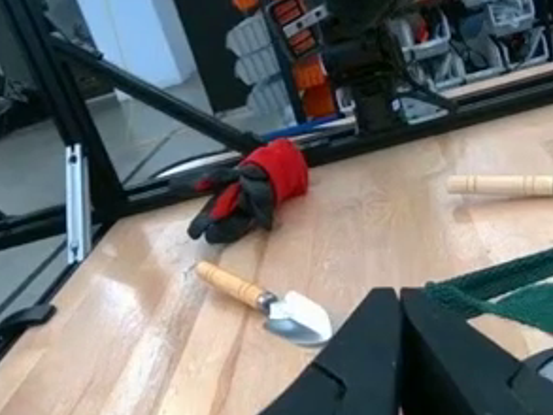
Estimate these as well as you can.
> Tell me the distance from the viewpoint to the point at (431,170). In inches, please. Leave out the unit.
24.5
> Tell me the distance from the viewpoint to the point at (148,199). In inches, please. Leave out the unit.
31.4
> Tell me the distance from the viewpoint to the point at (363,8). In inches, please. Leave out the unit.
20.5
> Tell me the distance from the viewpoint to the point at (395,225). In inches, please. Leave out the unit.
21.1
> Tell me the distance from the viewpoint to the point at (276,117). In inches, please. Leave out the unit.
117.5
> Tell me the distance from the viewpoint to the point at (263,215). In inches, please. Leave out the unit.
24.0
